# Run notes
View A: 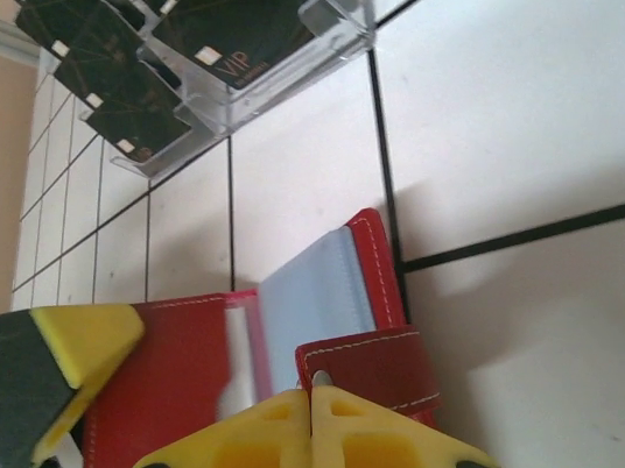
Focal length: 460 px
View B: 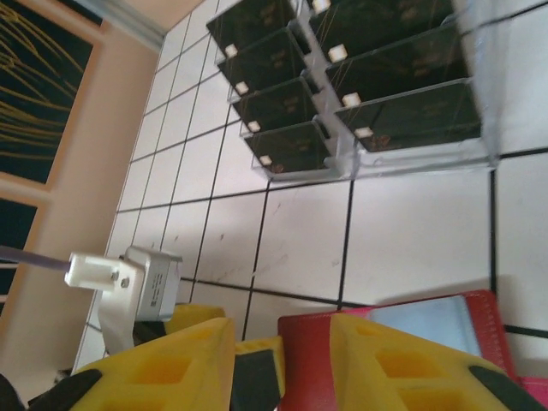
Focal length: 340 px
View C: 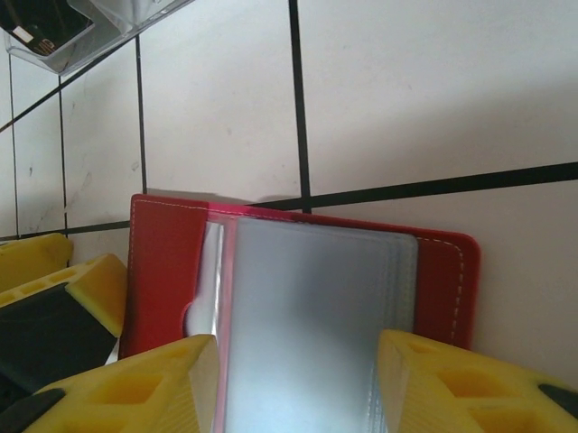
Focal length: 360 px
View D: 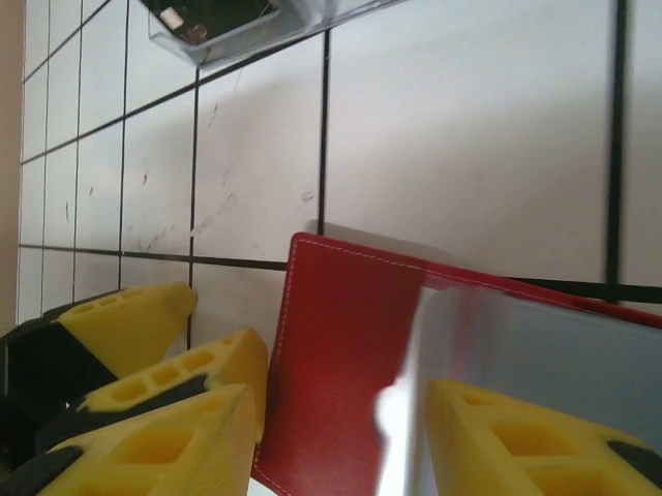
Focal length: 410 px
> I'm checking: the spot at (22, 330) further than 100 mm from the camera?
yes
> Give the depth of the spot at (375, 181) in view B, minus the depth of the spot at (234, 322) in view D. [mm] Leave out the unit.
56
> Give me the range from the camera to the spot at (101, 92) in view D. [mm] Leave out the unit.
330
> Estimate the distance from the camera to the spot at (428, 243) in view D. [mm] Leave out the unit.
135
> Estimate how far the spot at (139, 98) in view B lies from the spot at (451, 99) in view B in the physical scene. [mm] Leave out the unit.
675
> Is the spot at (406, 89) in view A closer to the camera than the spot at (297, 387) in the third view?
no
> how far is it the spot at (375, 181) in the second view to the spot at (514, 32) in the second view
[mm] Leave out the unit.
130
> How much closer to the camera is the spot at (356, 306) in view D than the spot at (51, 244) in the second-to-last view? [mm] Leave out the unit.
85
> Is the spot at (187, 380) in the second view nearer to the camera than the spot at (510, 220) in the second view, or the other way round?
spot at (187, 380) in the second view
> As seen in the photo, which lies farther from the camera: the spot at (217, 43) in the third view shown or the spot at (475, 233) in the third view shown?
spot at (217, 43) in the third view shown
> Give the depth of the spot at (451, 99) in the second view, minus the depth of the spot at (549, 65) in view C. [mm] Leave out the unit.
109
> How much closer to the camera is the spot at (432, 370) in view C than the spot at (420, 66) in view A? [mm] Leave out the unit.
100
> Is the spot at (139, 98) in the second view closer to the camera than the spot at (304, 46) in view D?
no
